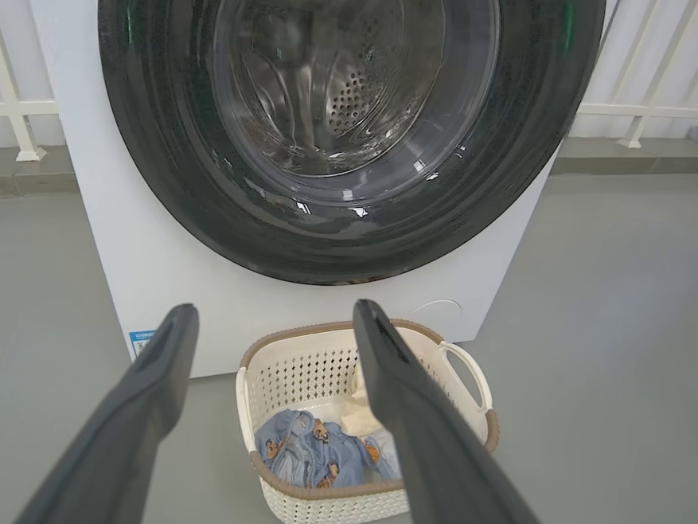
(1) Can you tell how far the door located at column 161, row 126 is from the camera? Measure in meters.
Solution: 0.330 m
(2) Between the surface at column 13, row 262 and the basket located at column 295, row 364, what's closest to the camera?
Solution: the basket located at column 295, row 364
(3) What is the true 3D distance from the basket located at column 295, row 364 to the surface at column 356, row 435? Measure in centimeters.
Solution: 12.0 cm
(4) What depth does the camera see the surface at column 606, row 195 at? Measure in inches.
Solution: 55.3 in
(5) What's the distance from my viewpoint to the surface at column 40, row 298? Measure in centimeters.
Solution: 68.0 cm
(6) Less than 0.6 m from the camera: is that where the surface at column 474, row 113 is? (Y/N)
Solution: Y
